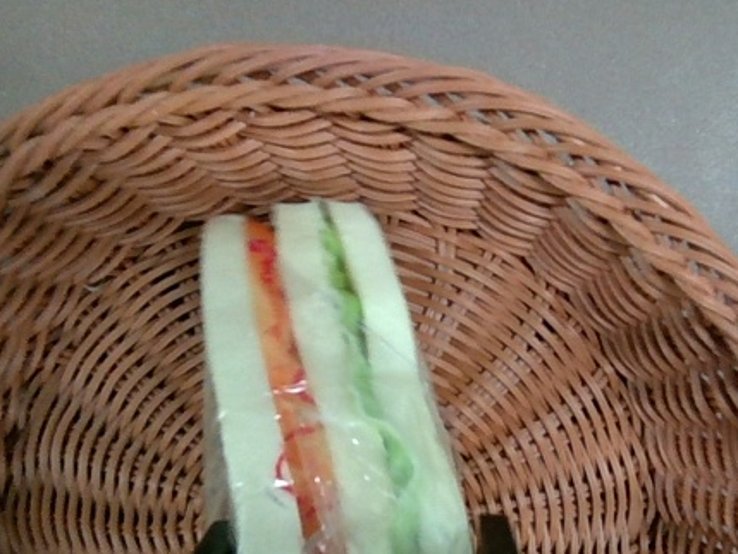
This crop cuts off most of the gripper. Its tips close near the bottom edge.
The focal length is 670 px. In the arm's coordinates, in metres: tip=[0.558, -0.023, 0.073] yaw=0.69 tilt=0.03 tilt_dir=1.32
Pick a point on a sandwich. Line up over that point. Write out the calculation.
Sandwich: pixel (339, 473)
Going straight down, the gripper lands at: (404, 540)
Error right in the picture ≈ -0.011 m
Error up in the picture ≈ 0.026 m
Picture right, in the arm's axes = (cos(yaw), sin(yaw)) = (cos(0.69), sin(0.69)) = (0.771, 0.637)
Picture up, in the arm's axes = (-sin(yaw), cos(yaw)) = (-0.637, 0.771)
Move = error right * picture right + error up * picture up = -0.011 * (0.771, 0.637) + 0.026 * (-0.637, 0.771) = (-0.025, 0.013) m
Goal = tip + move = (0.558, -0.023) + (-0.025, 0.013) = (0.533, -0.010) m
Length of the move = sqrt((-0.025)^2 + 0.013^2) = 0.028 m
Lined up before moving (within 0.02 m)? 0.028 >= 0.02, so no
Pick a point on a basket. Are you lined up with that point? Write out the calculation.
Basket: pixel (656, 351)
Going straight down, the gripper lands at: (404, 540)
Error right in the picture ≈ 0.074 m
Error up in the picture ≈ 0.038 m
Picture right, in the arm's axes = (cos(yaw), sin(yaw)) = (cos(0.69), sin(0.69)) = (0.771, 0.637)
Picture up, in the arm's axes = (-sin(yaw), cos(yaw)) = (-0.637, 0.771)
Move = error right * picture right + error up * picture up = 0.074 * (0.771, 0.637) + 0.038 * (-0.637, 0.771) = (0.033, 0.076) m
Goal = tip + move = (0.558, -0.023) + (0.033, 0.076) = (0.591, 0.053) m
Length of the move = sqrt(0.033^2 + 0.076^2) = 0.083 m
Lined up (within 0.02 m)? 0.083 >= 0.02, so no
